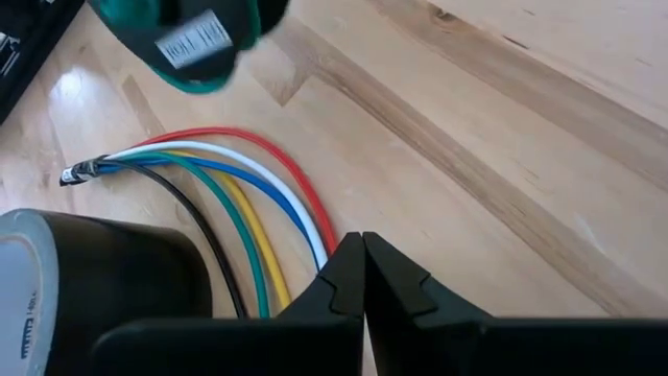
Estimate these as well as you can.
- distance camera to the point at [340, 226]: 16 cm
- proximity winner the point at [624, 55] vs the point at [304, 180]: the point at [624, 55]
- straight-line distance the point at [340, 226] to the point at [162, 181]: 13 cm
- proximity winner the point at [162, 181] vs the point at [659, 139]: the point at [659, 139]
- the point at [410, 110] camera depth: 15 cm
- measured depth of the point at [288, 84]: 19 cm
